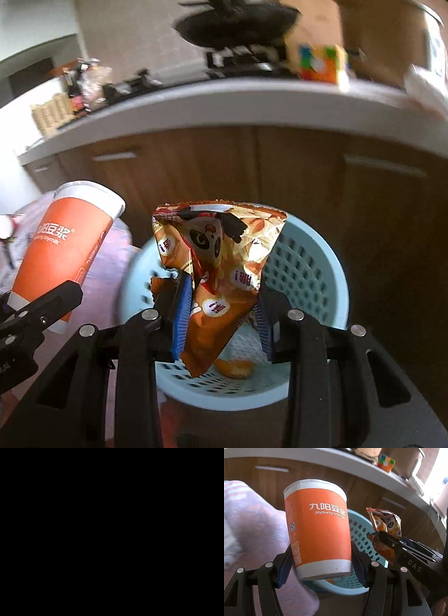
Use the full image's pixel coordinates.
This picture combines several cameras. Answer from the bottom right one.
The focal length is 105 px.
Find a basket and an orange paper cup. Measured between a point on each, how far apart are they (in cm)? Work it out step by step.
Basket: pixel (360, 534), depth ≈ 37.3 cm
Orange paper cup: pixel (318, 529), depth ≈ 8.5 cm
Offset across the image ≈ 15.3 cm
Depth offset = 37.3 - 8.5 = 28.8 cm
Straight-line distance = √(offset across the image² + depth offset²) = √(15.3² + 28.8²) = 32.6 cm
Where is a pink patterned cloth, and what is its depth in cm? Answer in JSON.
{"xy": [251, 527], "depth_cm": 16.7}
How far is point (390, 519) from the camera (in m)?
0.156
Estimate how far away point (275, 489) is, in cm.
38.4
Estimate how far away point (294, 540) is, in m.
0.089
